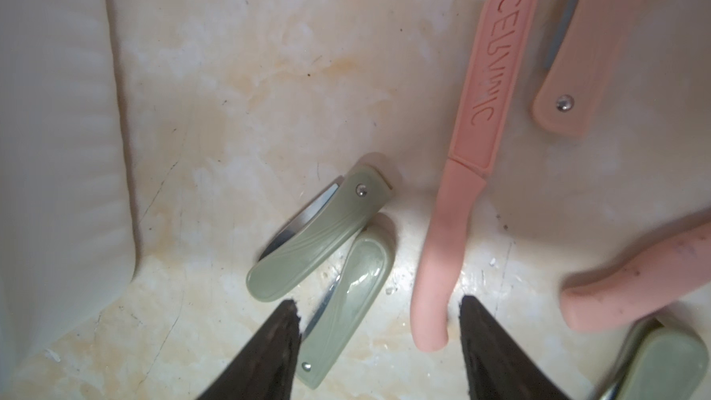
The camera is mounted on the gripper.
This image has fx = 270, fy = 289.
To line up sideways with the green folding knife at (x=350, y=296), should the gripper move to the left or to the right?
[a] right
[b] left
b
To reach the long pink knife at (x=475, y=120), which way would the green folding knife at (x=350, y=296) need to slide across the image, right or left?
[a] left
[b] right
b
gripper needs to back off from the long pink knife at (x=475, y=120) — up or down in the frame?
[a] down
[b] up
a
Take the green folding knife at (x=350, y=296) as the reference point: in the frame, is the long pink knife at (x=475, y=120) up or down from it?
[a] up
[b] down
a
